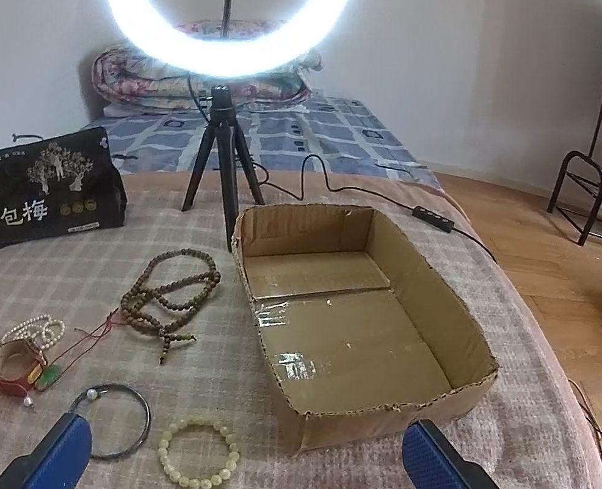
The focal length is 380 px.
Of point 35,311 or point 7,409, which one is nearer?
point 7,409

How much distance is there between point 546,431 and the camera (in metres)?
0.26

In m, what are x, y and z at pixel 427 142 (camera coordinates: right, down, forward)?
(0.641, -0.526, 1.781)

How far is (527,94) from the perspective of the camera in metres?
1.60

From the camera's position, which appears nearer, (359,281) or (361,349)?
(361,349)

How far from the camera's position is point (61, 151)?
1.329 feet

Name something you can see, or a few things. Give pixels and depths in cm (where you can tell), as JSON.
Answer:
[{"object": "tripod", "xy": [226, 177], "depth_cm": 44.8}, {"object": "empty cardboard box", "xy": [478, 348], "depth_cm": 27.0}, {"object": "dark bangle", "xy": [119, 421]}, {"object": "pale yellow bead bracelet", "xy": [200, 455]}, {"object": "white pearl string", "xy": [33, 328]}, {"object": "red watch", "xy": [15, 369], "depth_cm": 25.6}]

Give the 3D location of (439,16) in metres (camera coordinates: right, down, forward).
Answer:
(0.674, -1.080, 1.435)

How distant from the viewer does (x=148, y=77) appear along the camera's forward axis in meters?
1.08

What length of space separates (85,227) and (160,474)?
0.37 meters

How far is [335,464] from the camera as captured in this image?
0.23m

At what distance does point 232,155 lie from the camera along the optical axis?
446 millimetres

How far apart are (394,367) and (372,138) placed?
33.63 inches

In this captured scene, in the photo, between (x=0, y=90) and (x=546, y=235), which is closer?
(x=0, y=90)

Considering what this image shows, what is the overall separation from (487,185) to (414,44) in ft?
2.65

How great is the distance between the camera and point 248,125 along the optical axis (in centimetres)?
104.5

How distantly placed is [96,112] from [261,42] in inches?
42.48

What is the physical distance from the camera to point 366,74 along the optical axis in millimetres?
1610
